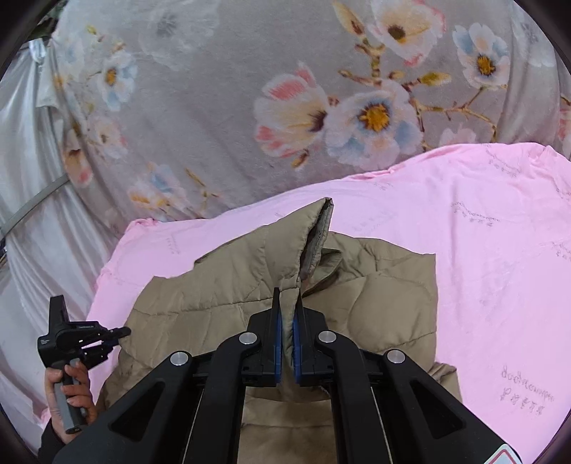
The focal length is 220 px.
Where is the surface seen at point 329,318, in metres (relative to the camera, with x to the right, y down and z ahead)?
(0.044, 0.080, 0.214)

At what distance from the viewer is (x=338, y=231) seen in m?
0.362

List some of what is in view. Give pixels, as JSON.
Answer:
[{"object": "red-edged triangular sticker", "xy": [507, 457]}, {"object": "pink sheet", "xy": [482, 250]}]

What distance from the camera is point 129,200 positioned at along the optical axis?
0.637 metres

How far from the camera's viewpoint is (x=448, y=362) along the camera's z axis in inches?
5.90

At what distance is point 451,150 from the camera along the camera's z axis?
35.9cm

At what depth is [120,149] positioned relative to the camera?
47.2 cm

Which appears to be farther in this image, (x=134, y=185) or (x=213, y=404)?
(x=134, y=185)

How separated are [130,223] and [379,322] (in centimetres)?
87.6

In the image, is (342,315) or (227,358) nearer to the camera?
(227,358)

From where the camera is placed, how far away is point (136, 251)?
1.834 feet

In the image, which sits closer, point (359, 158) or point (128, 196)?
point (359, 158)

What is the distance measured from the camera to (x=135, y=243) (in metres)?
0.594

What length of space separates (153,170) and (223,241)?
0.304 meters

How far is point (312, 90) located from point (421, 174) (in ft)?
0.906

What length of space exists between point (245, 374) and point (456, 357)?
0.216m

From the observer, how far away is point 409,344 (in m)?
0.147

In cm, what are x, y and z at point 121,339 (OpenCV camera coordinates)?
(-27.4, 16.6, 26.3)
